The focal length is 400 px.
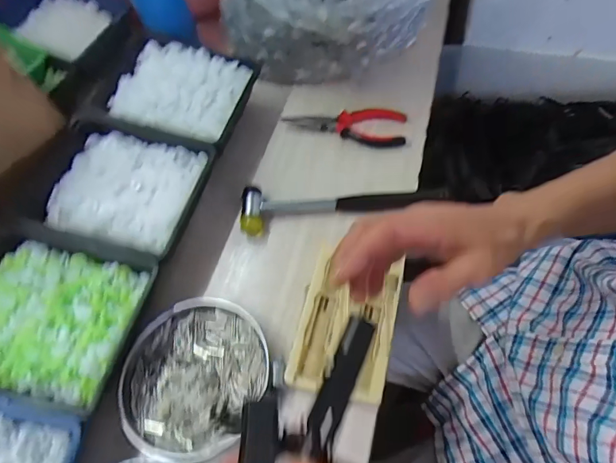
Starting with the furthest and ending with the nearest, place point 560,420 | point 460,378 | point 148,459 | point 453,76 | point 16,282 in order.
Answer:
point 453,76 > point 460,378 > point 16,282 > point 148,459 > point 560,420

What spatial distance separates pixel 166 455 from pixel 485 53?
730 millimetres

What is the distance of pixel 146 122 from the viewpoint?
1.569 ft

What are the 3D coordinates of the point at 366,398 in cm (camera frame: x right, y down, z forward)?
(5.3, 14.8, 34.5)

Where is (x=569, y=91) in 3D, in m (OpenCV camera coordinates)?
(0.465, -0.249, 0.676)

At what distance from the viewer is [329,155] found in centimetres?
51.7

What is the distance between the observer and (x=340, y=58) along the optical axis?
0.502 metres

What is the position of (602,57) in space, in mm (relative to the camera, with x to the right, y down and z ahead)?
(494, -292, 635)

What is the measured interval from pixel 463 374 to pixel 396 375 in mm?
85

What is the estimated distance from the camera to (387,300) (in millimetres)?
386

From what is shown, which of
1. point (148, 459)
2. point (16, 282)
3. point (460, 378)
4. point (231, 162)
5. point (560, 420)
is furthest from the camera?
point (231, 162)

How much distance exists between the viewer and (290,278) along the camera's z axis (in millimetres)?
451

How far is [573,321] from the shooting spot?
14.35 inches

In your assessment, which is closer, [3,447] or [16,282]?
[3,447]

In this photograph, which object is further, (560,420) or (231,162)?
(231,162)

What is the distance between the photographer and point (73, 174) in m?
0.458

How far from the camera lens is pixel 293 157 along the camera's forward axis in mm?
521

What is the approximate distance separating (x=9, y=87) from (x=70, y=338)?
236 mm

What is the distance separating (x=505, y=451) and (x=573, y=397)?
13.7 cm

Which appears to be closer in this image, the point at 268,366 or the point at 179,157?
the point at 268,366

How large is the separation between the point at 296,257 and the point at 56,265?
236 mm

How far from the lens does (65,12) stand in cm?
64.4

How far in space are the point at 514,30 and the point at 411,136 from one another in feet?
1.026
